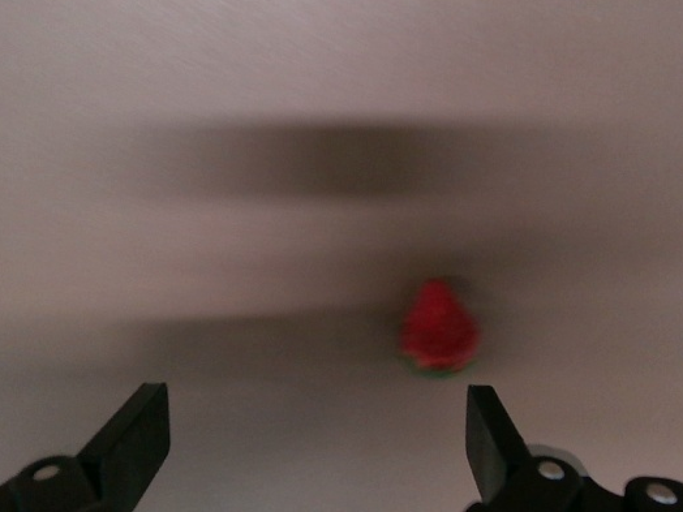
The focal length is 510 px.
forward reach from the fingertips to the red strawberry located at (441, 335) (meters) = 0.028
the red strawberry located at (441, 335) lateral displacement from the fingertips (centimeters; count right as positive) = 4.4
